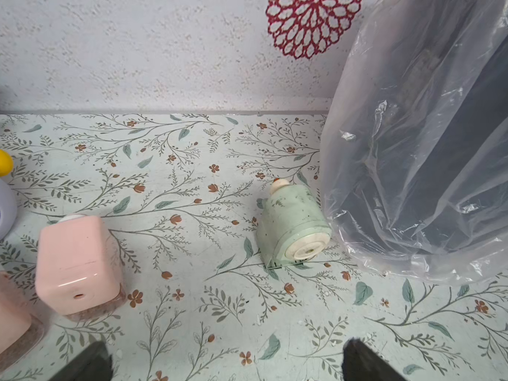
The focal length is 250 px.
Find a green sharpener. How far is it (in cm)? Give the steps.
Location: (290, 223)
Edges: (275, 181), (302, 261)
Size in pixels = √((302 − 275)² + (261 − 181)²) = 84 px
True size ≈ 8.8 cm
Depth = focal length × true size ÷ size in pixels = 250 × 8.8 ÷ 84 = 26.2 cm
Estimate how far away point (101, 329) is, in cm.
24.7
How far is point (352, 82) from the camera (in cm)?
24.3
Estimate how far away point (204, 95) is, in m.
0.490
